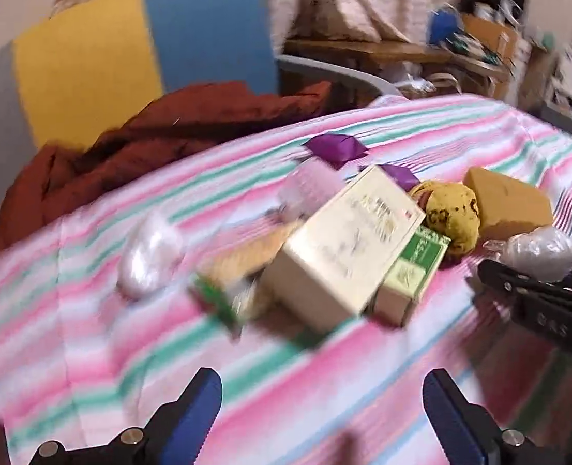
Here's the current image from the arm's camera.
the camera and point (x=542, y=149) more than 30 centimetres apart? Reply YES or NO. YES
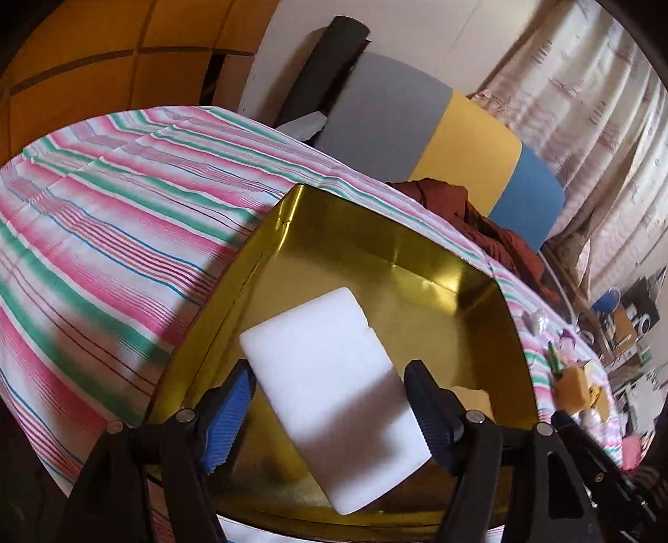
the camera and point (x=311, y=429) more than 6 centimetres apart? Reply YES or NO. YES
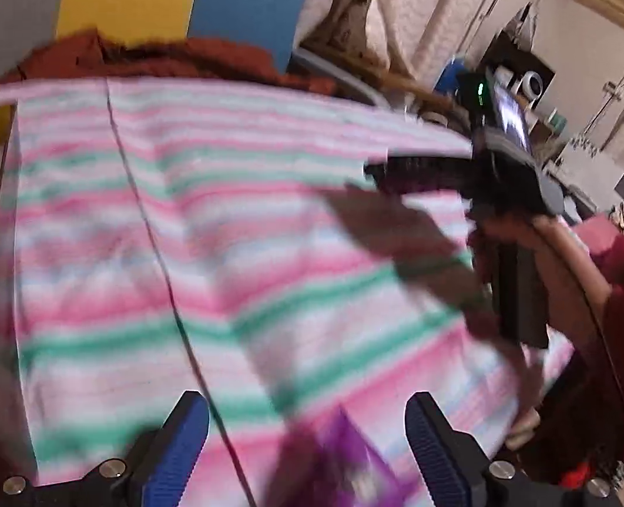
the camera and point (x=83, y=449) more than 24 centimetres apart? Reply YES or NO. NO
